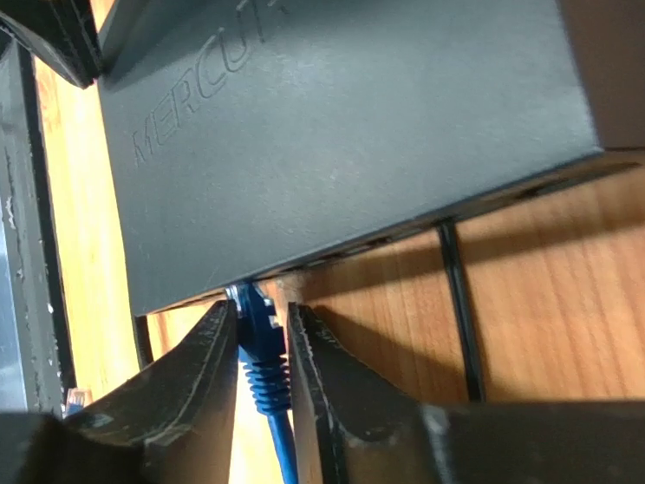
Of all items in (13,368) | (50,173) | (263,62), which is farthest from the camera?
(13,368)

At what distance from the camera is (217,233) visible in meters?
0.133

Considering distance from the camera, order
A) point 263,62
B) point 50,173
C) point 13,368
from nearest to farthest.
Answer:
point 263,62 → point 50,173 → point 13,368

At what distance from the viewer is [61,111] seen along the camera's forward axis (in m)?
0.320

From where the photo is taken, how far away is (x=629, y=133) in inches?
2.70

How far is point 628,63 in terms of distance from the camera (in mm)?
73

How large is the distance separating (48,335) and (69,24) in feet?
0.979

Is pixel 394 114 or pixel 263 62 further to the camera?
pixel 263 62

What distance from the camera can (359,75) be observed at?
0.092m

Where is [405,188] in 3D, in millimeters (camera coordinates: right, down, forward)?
(12, -8, 86)

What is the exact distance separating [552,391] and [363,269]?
0.050 meters

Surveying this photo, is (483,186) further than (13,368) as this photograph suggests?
No

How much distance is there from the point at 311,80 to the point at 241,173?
3.0 centimetres

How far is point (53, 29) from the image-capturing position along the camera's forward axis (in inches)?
5.82

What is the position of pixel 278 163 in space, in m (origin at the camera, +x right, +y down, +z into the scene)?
(-0.009, -0.016, 0.112)

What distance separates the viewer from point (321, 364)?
0.100m

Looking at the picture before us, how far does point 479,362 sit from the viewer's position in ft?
0.361

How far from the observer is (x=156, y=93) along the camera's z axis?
15.4 cm

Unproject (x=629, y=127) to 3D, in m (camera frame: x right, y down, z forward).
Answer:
(0.036, -0.013, 0.069)

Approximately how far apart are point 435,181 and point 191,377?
50 mm

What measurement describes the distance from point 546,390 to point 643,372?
0.016m

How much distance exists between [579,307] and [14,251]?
0.460 m

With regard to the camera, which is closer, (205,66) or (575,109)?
(575,109)
